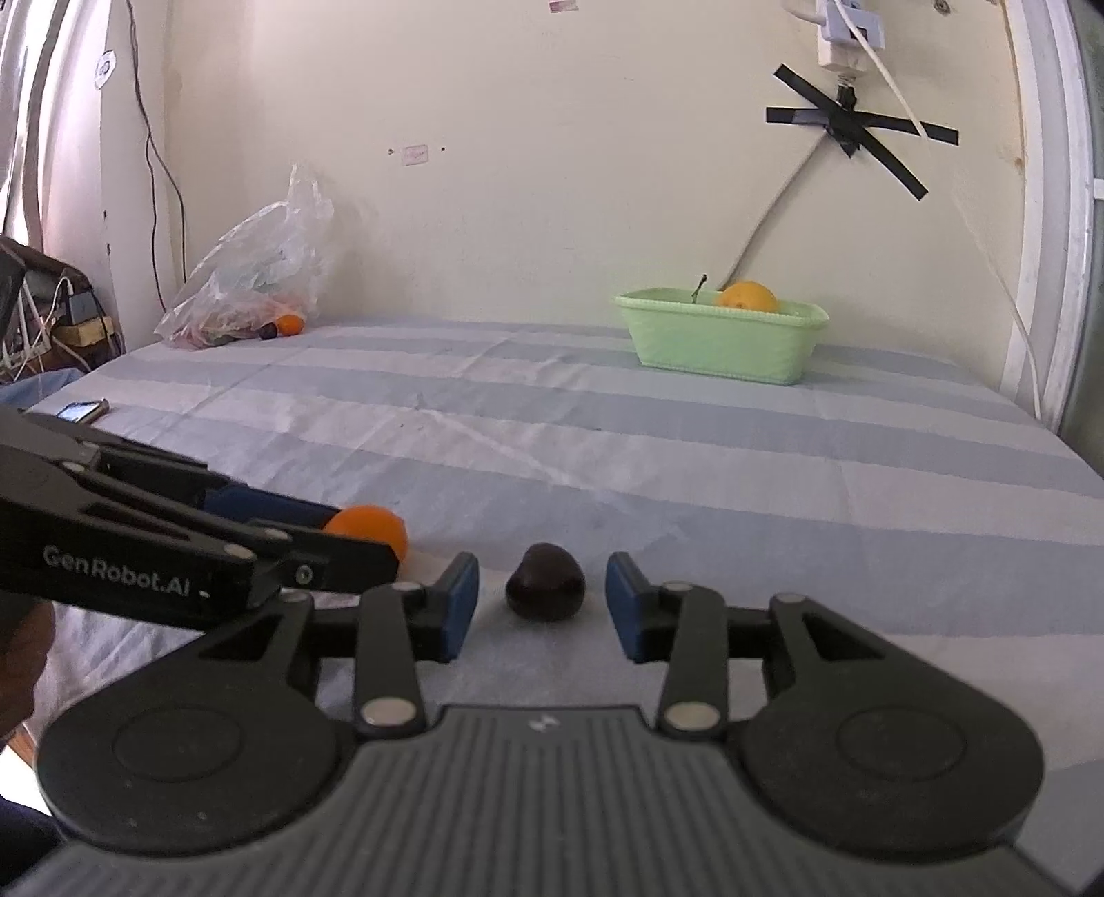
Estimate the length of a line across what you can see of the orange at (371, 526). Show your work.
True size ≈ 2.8 cm
Opposite edges: (337, 513), (408, 542)
Size in the image = sqrt((408 - 337)^2 + (542 - 513)^2) = 77 px
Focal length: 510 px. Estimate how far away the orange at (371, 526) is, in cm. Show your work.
Depth = focal length * true size / size in the image = 510 * 2.8 / 77 = 18.5 cm
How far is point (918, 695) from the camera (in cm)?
4.8
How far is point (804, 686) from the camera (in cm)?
5.5
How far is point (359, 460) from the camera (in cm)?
26.3
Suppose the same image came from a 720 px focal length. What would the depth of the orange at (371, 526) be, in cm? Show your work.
Depth = focal length * true size / size in the image = 720 * 2.8 / 77 = 26.2 cm
